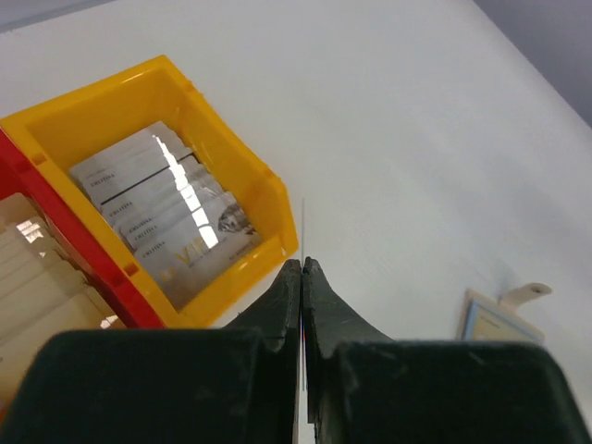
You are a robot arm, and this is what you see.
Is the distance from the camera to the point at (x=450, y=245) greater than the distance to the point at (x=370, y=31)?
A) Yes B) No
B

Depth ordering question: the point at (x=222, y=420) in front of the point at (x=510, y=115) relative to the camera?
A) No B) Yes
B

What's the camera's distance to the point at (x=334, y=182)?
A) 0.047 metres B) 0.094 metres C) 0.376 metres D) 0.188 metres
C

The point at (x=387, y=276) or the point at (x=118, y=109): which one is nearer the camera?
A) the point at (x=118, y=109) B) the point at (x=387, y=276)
A

